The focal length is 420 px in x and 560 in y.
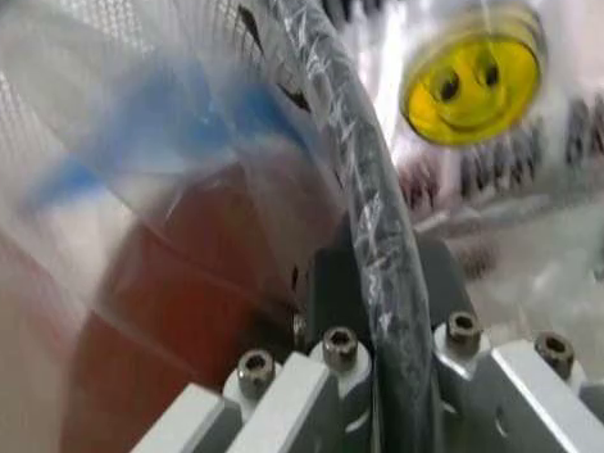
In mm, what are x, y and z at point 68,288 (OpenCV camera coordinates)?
(-113, 23, 208)

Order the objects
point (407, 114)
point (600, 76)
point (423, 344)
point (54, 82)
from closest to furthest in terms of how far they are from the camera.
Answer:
point (423, 344)
point (54, 82)
point (600, 76)
point (407, 114)

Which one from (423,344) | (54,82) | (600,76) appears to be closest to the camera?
(423,344)

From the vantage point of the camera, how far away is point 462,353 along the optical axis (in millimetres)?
88

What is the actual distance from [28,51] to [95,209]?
0.058m

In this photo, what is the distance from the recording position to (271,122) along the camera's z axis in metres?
0.167

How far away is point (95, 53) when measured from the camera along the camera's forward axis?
0.570 feet

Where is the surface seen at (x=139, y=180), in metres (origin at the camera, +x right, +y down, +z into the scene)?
(-0.076, -0.016, 0.199)

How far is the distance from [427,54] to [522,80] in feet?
0.242

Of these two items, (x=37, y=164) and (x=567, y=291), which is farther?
(x=567, y=291)

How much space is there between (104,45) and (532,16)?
283mm

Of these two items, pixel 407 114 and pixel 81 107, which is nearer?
pixel 81 107

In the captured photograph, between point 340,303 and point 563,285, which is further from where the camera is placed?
point 563,285

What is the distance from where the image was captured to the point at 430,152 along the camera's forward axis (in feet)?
1.126

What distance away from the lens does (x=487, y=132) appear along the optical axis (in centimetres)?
32.1

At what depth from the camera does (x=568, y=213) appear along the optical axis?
0.310 m

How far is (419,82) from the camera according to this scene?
33.9cm

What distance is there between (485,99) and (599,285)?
0.139 metres

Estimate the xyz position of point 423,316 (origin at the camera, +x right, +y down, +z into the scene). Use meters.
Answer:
(0.027, 0.015, 0.091)

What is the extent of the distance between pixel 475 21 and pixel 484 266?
0.488ft

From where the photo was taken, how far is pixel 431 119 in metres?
0.339

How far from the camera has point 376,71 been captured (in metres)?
0.355

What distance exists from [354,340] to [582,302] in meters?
0.313
